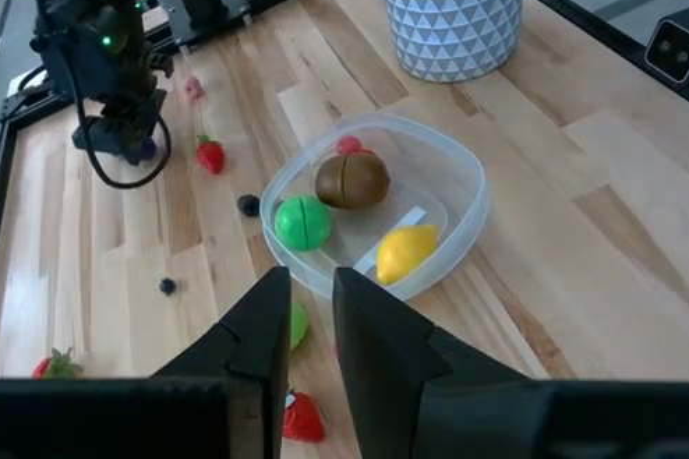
Question: Sweeping your gaze down the frame from its upper edge, which would you notice first, the strawberry at x=304, y=426 or the green ball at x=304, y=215?
Answer: the green ball

Question: A graduated filter darkens the photo progressively toward its bottom edge. Which of the strawberry at x=304, y=426 or the green ball gets darkened more?
Answer: the strawberry

